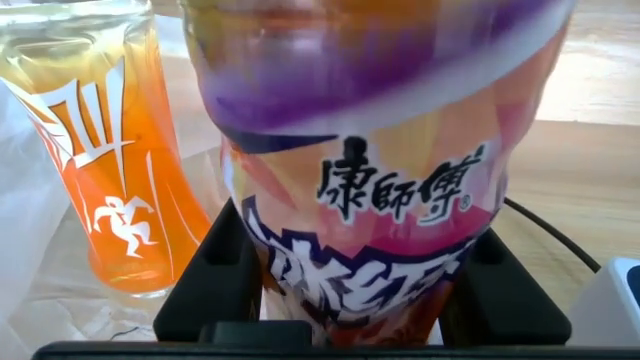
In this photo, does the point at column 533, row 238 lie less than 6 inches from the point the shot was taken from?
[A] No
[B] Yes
A

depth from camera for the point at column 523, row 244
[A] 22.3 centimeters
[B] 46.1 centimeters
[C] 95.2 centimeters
A

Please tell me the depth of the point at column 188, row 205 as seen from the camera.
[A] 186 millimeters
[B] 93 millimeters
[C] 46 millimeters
A

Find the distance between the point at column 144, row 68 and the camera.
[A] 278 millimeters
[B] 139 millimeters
B

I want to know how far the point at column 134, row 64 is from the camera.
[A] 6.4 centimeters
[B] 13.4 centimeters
B

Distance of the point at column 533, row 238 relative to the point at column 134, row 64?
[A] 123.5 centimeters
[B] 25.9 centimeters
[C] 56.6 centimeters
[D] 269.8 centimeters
B

